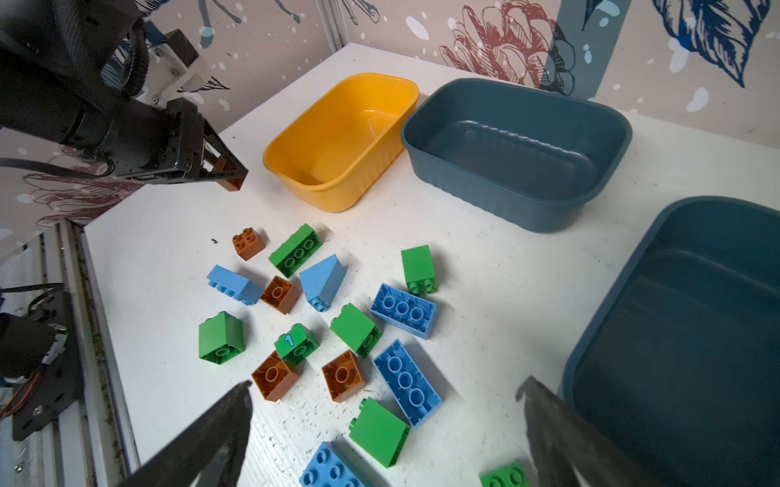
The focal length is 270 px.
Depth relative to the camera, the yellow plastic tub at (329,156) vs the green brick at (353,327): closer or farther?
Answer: Farther.
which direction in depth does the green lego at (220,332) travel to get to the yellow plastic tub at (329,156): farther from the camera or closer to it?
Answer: Farther.
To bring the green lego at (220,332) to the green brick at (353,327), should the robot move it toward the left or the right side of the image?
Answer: Right.
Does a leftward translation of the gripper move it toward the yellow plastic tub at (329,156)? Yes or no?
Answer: Yes.
